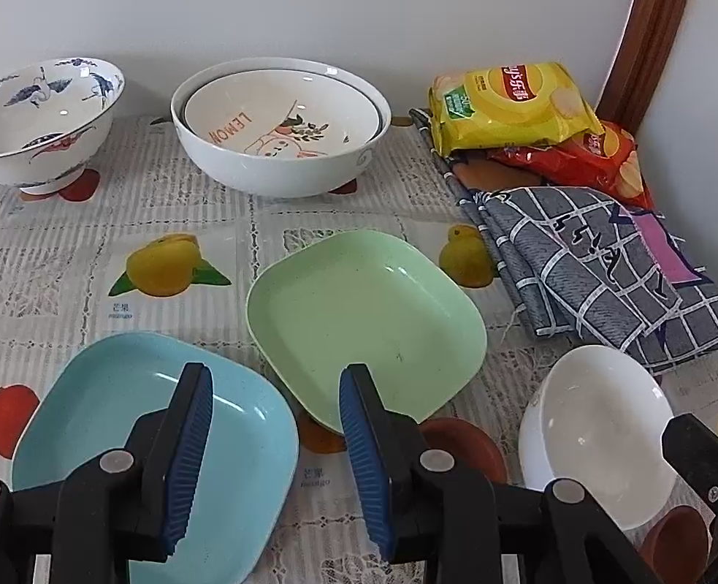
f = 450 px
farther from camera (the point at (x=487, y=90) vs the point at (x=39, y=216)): The point at (x=487, y=90).
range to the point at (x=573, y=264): 31cm.
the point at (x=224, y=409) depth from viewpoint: 24cm.
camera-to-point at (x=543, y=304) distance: 33cm.
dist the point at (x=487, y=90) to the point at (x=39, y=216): 46cm.
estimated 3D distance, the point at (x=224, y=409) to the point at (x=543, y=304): 24cm.
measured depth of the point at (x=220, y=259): 32cm.
